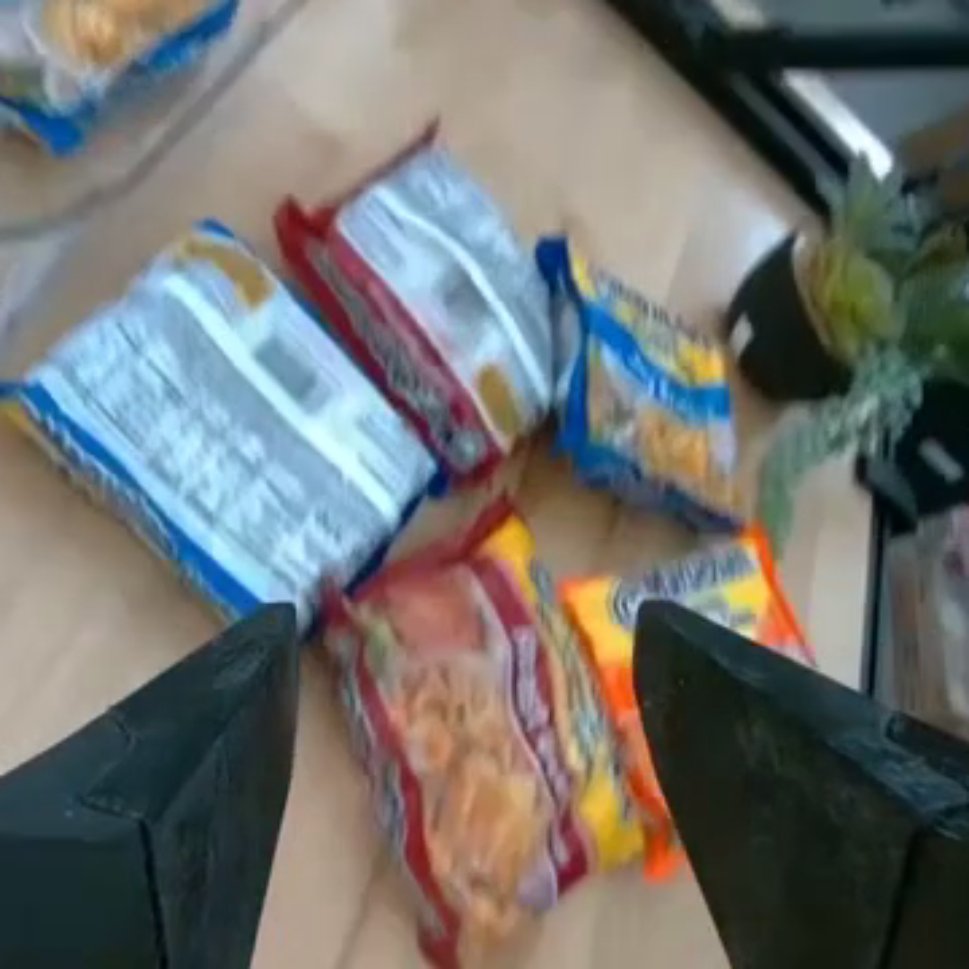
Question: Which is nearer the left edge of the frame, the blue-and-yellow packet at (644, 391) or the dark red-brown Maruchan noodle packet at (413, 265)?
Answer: the dark red-brown Maruchan noodle packet

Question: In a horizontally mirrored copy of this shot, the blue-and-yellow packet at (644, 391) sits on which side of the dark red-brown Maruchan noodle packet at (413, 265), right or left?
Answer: left

